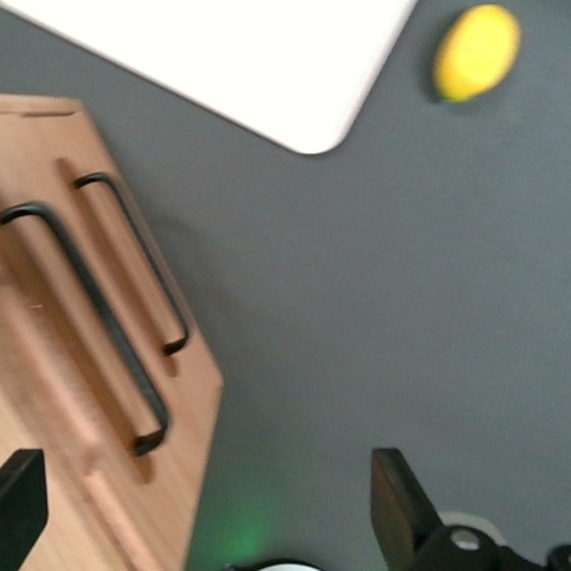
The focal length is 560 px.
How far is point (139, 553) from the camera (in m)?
0.309
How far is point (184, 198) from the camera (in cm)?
57.9
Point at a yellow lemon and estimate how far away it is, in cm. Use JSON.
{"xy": [478, 52], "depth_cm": 47.7}
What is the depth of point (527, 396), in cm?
60.9
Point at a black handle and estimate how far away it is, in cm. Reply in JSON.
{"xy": [147, 444], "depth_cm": 34.1}
